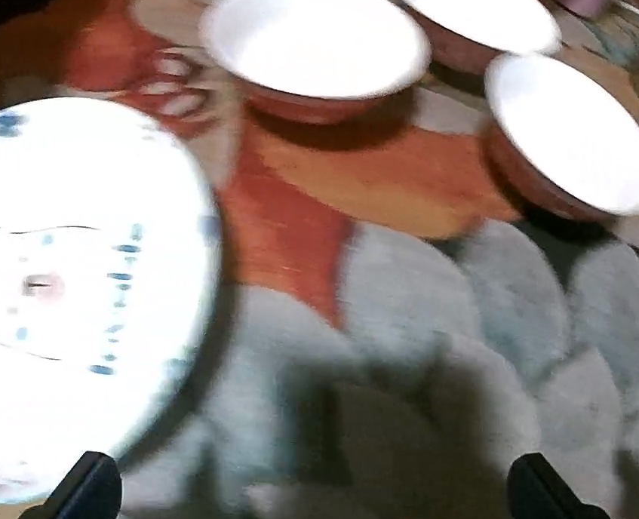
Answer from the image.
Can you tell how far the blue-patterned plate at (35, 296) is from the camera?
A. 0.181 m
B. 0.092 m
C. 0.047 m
A. 0.181 m
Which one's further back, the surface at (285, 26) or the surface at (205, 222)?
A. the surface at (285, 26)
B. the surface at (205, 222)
A. the surface at (285, 26)
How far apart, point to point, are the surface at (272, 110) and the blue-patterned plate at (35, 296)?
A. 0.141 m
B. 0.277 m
A. 0.141 m
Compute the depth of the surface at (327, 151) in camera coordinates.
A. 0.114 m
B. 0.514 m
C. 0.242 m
C. 0.242 m
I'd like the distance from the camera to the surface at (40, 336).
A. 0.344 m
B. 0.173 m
B. 0.173 m
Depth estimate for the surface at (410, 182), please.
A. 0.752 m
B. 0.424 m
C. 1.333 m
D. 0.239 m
D. 0.239 m
